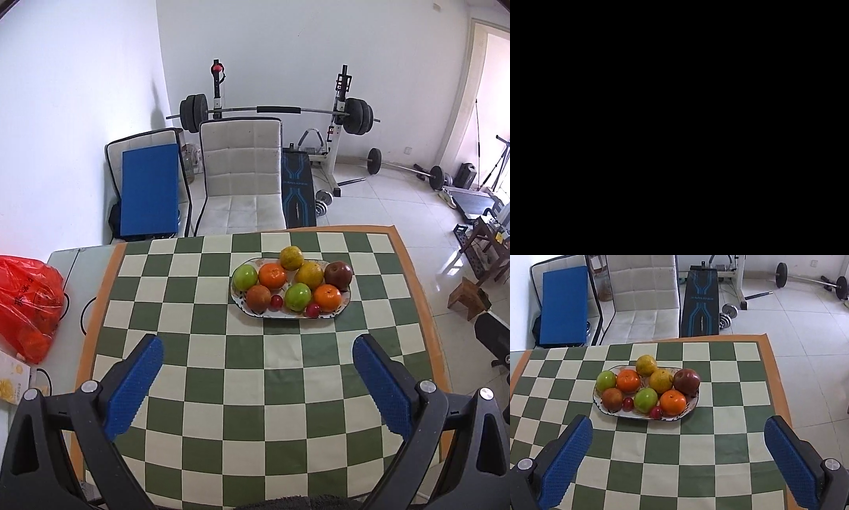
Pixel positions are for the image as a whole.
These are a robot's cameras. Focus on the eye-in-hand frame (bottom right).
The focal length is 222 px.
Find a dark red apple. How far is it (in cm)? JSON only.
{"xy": [686, 381], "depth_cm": 52.3}
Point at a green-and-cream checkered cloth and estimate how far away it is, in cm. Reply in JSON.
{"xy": [671, 477], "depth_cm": 43.5}
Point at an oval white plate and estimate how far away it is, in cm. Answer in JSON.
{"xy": [691, 408], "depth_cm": 52.0}
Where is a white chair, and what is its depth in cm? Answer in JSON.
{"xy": [641, 290], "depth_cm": 125.2}
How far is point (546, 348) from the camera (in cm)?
115.2
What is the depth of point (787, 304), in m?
2.052
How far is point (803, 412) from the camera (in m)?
1.261
